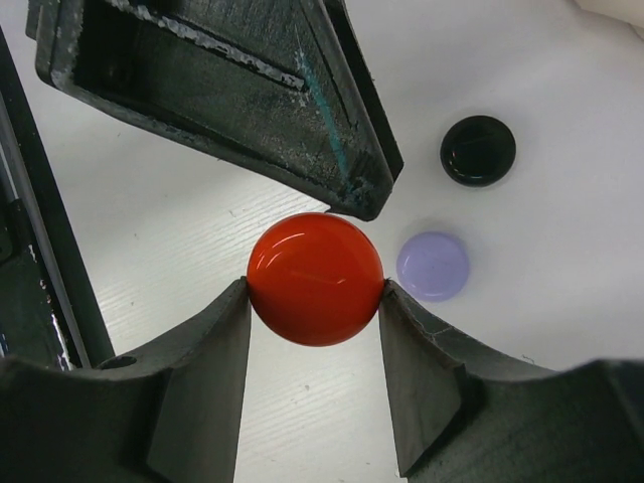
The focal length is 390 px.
**Question:** Can you tell me which is farther away, the spot at pixel [495, 72] or the red round charging case at [315, 273]?
**Answer:** spot at pixel [495, 72]

**Question:** Is the purple disc at [433, 266] in excess of 4.2 inches from the lens? (Y/N)
**Answer:** Y.

**Question:** How far does the camera sit from the black disc at [478, 150]? In inches, please. Number only.
**Answer:** 10.3

**Question:** What's the distance between the red round charging case at [315, 273] and the purple disc at [433, 266]? In inches, please. Number only.
**Answer:** 6.0

**Question:** The spot at pixel [261, 391] — depth? In inches, please. Number only.
**Answer:** 12.1

**Question:** Please report the distance between the lens and the spot at pixel [239, 360]. In inches, please. Number only.
**Answer:** 4.6

